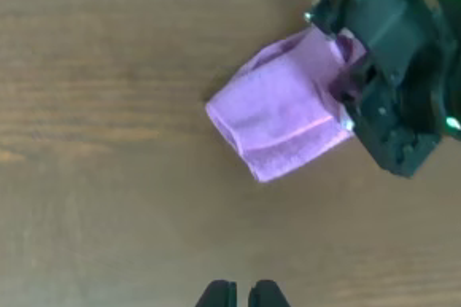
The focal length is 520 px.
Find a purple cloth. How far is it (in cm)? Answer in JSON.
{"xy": [272, 112], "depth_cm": 45.0}
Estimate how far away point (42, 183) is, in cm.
43.6
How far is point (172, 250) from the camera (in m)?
0.433
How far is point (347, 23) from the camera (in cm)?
30.6
